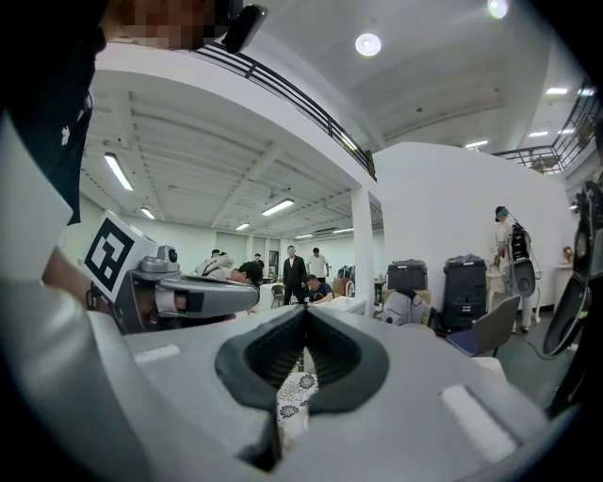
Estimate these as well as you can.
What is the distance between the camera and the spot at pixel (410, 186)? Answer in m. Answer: 2.397 meters
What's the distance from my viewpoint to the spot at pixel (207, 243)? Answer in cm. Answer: 486.3 centimeters
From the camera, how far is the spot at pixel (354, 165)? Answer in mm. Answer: 2143 millimeters
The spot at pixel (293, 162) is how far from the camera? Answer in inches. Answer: 79.6 inches
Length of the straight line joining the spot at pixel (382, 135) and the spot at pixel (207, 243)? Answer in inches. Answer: 333.1 inches
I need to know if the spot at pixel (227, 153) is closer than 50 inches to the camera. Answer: Nope
